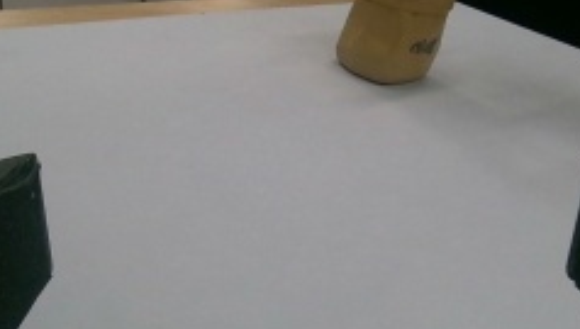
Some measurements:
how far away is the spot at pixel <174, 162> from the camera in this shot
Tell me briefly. 27.6 centimetres, roughly.
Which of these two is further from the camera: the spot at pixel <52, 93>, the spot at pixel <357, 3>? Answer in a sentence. The spot at pixel <357, 3> is deeper.
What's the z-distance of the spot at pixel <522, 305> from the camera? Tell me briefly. 23.5 centimetres from the camera.
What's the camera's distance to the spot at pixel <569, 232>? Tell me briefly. Looks like 29.0 centimetres.
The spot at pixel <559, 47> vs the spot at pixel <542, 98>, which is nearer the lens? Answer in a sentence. The spot at pixel <542, 98> is closer to the camera.
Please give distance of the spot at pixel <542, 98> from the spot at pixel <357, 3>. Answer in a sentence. They're about 18.4 centimetres apart.
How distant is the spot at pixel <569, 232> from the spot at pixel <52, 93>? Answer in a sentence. My estimate is 30.3 centimetres.
